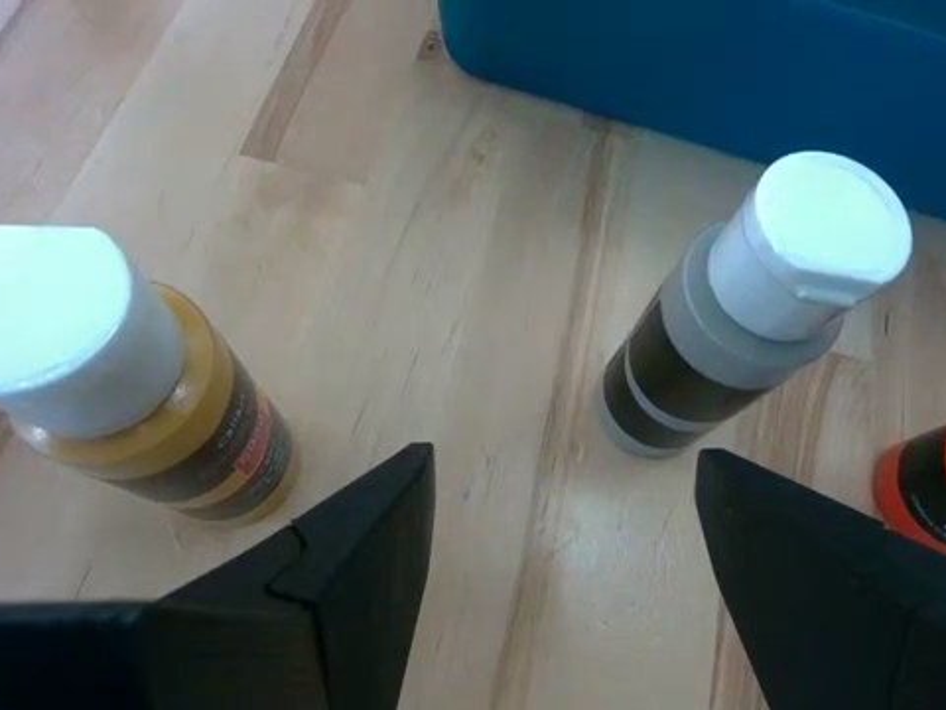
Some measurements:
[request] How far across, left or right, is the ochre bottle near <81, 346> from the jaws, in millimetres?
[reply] Probably 66 mm left.
